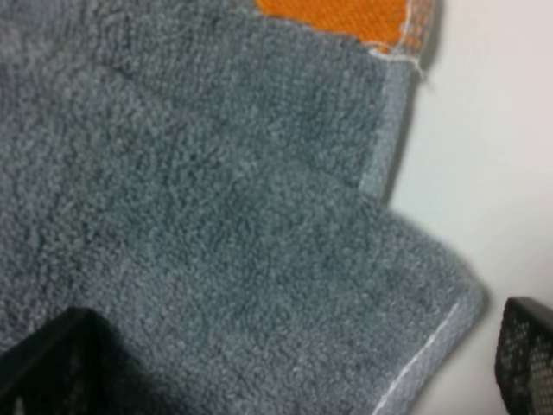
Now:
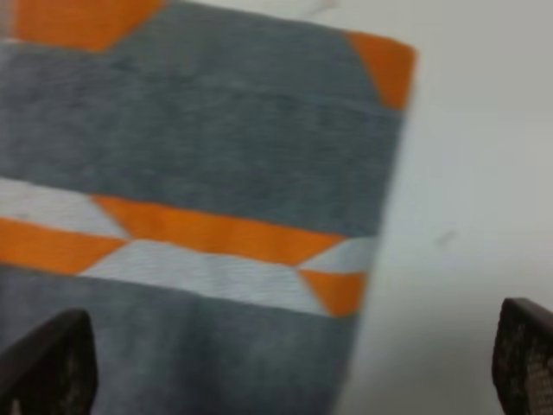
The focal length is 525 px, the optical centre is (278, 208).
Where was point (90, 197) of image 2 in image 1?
out of view
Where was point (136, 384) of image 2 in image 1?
out of view
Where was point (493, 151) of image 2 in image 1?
out of view
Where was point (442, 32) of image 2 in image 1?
out of view
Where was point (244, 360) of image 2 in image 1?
out of view
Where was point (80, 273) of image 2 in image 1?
out of view
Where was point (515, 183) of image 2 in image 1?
out of view
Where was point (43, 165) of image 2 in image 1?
out of view
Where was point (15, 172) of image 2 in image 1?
out of view
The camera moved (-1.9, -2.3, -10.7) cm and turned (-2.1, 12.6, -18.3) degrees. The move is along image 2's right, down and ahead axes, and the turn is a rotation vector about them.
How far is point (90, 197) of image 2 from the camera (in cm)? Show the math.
Same point in image 1: out of view, so can't triangulate
Depth by eye: about 19.3 cm
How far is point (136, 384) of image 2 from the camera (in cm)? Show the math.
Same point in image 1: out of view, so can't triangulate
Depth by eye: about 20.9 cm
